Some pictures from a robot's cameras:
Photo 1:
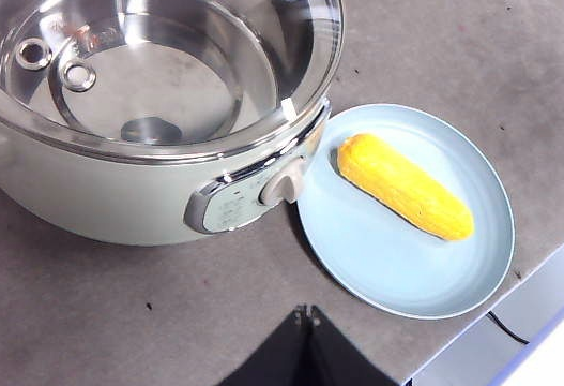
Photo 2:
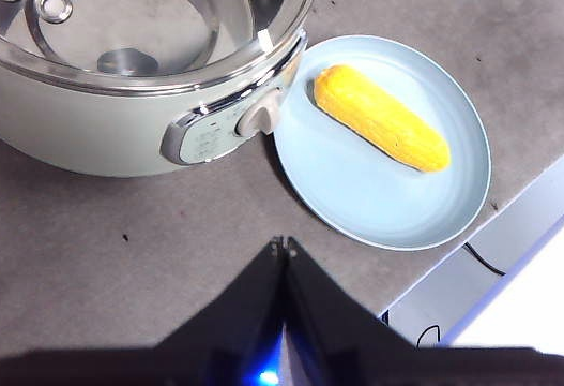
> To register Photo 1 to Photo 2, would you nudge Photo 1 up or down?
up
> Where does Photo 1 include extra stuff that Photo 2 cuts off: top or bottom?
top
